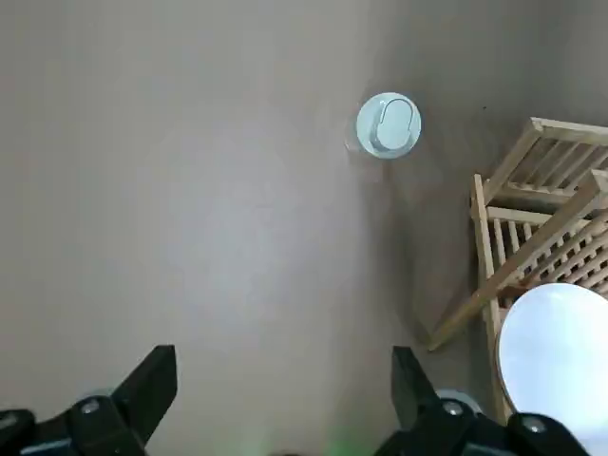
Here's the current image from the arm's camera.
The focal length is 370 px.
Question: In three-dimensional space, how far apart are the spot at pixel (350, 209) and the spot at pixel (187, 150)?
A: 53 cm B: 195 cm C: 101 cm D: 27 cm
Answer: D

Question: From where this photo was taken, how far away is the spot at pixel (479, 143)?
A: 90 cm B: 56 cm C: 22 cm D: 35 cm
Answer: B

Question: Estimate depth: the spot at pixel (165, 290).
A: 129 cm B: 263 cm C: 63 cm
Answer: C

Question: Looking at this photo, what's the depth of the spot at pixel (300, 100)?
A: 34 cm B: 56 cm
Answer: B

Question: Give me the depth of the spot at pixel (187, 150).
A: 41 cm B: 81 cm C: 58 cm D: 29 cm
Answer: C

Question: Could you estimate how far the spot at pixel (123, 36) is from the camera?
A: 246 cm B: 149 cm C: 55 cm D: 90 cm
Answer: C

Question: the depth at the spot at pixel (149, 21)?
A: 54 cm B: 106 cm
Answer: A

